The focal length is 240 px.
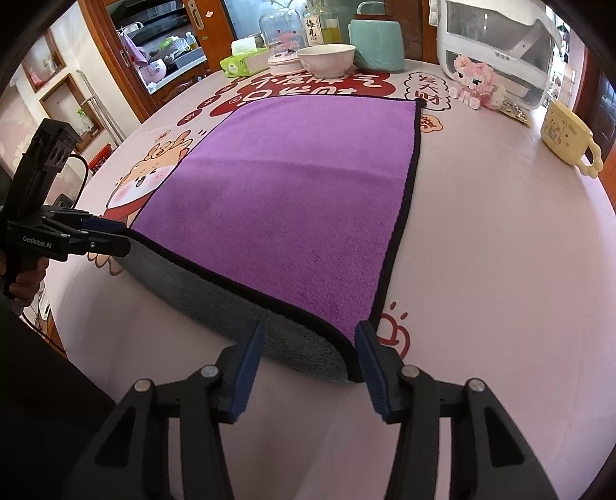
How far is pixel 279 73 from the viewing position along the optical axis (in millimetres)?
389

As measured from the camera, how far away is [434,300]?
0.139m

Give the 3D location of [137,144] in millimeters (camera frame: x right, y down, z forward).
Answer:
(-405, -283, 392)

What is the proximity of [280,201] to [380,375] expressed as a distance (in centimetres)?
16.0

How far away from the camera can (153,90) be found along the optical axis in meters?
0.875

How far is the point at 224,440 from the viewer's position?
0.385 feet

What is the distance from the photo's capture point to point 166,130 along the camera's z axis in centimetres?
37.6

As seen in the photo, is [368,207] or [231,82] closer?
[368,207]

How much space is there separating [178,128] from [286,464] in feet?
1.738

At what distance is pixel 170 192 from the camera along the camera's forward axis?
0.239 meters

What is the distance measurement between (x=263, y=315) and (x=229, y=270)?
0.060 m

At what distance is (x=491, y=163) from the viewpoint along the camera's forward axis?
0.611ft

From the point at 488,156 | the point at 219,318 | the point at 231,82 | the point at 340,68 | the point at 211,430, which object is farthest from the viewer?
the point at 231,82

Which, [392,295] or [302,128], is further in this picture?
[302,128]

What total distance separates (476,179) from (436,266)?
0.119 m

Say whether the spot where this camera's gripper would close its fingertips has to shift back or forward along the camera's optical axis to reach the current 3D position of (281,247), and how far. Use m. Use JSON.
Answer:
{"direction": "forward", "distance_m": 0.044}

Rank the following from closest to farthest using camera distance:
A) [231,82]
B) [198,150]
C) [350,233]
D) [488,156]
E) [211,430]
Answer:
1. [211,430]
2. [350,233]
3. [488,156]
4. [198,150]
5. [231,82]

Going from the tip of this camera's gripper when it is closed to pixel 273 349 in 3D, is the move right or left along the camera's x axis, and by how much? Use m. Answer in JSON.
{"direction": "left", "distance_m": 0.022}

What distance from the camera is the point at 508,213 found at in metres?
0.156

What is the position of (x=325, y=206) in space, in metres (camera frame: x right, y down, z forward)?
(0.013, -0.047, 0.185)

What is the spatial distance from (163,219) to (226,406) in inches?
8.83

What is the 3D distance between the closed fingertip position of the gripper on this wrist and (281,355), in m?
0.024

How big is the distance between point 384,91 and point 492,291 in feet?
1.102

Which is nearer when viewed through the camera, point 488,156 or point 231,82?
point 488,156

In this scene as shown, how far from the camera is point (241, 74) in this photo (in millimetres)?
450

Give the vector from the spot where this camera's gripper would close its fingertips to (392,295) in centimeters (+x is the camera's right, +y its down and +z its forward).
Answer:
(5.3, -1.6, 1.7)

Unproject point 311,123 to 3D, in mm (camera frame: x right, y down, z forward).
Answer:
(3, -173, 251)
